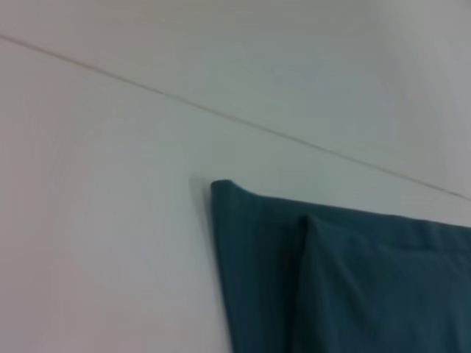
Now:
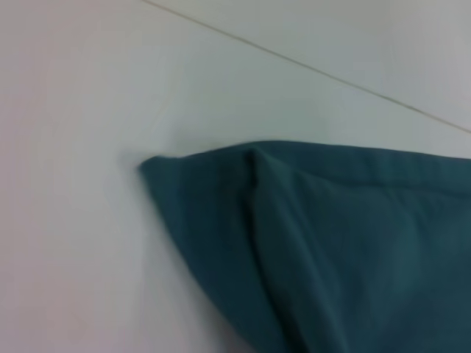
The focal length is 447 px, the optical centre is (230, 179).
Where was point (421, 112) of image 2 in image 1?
[462, 197]
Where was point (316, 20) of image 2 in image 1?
[355, 118]
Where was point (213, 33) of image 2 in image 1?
[269, 133]
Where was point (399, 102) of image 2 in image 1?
[441, 189]
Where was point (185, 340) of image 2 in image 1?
out of view
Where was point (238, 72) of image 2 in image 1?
[294, 165]
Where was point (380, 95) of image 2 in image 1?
[422, 183]
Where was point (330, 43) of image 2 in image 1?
[370, 137]
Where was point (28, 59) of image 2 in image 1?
[123, 162]
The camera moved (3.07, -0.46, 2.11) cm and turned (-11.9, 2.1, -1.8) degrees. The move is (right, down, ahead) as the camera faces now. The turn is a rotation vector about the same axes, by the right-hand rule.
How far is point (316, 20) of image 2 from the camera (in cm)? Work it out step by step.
In image 1: (355, 118)
Lens distortion: small
Without the rotation = (355, 118) rotated by (11.9, -2.1, 1.8) degrees = (347, 24)
Shift in x = 347 − 316 = 31 px
Pixels from centre = 347 − 230 = 117 px
Depth = (focal length × move right − pixels from centre × move ahead) ÷ shift = (447 × 3.07 − 117 × 2.11) ÷ 31 = (1372.29 − 246.87) ÷ 31 = 1125.42 ÷ 31 = 36.3 cm
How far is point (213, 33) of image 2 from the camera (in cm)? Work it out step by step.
In image 1: (269, 133)
Lens distortion: small
Without the rotation = (269, 133) rotated by (11.9, -2.1, 1.8) degrees = (257, 37)
Shift in x = 257 − 213 = 44 px
Pixels from centre = 257 − 230 = 27 px
Depth = (focal length × move right − pixels from centre × move ahead) ÷ shift = (447 × 3.07 − 27 × 2.11) ÷ 44 = (1372.29 − 56.97) ÷ 44 = 1315.32 ÷ 44 = 29.9 cm
